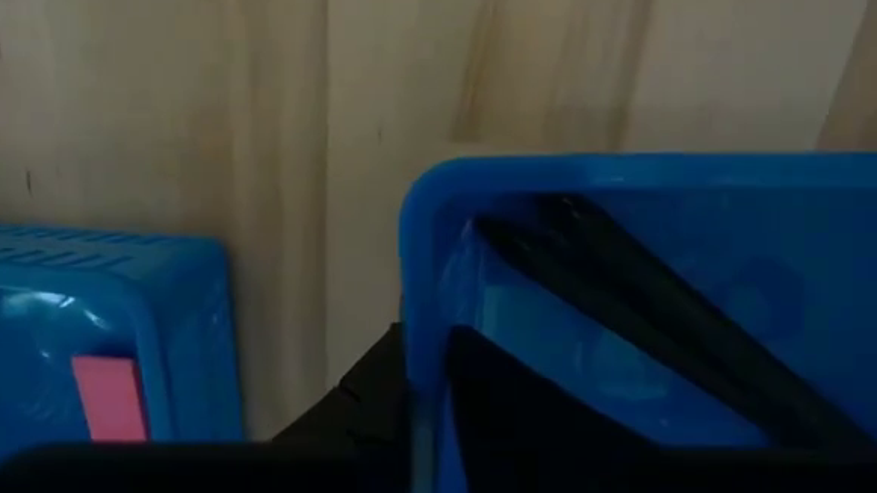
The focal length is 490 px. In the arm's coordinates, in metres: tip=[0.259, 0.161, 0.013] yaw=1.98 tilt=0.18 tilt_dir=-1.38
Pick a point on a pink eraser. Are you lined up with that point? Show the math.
Pink eraser: pixel (109, 398)
Spot straight below the gripper: (450, 309)
Offset right in the picture: about -0.102 m
Offset up in the picture: about -0.031 m
Picture right, in the arm's axes = (cos(yaw), sin(yaw)) = (cos(1.98), sin(1.98)) = (-0.398, 0.917)
Picture up, in the arm's axes = (-sin(yaw), cos(yaw)) = (-0.917, -0.398)
Move = offset right * picture right + offset up * picture up = -0.102 * (-0.398, 0.917) + (-0.031) * (-0.917, -0.398) = (0.069, -0.081) m
Target = tip + move = (0.259, 0.161) + (0.069, -0.081) = (0.328, 0.080) m
Distance to move = sqrt(0.069^2 + (-0.081)^2) = 0.106 m
Lined up (within 0.02 m)? 0.106 >= 0.02, so no
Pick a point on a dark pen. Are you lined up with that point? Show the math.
Dark pen: pixel (667, 318)
Spot straight below the gripper: (450, 309)
Offset right in the picture: about 0.053 m
Offset up in the picture: about 0.003 m
Picture right, in the arm's axes = (cos(yaw), sin(yaw)) = (cos(1.98), sin(1.98)) = (-0.398, 0.917)
Picture up, in the arm's axes = (-sin(yaw), cos(yaw)) = (-0.917, -0.398)
Move = offset right * picture right + offset up * picture up = 0.053 * (-0.398, 0.917) + 0.003 * (-0.917, -0.398) = (-0.024, 0.047) m
Target = tip + move = (0.259, 0.161) + (-0.024, 0.047) = (0.235, 0.208) m
Distance to move = sqrt((-0.024)^2 + 0.047^2) = 0.053 m
Lined up (within 0.02 m)? 0.053 >= 0.02, so no
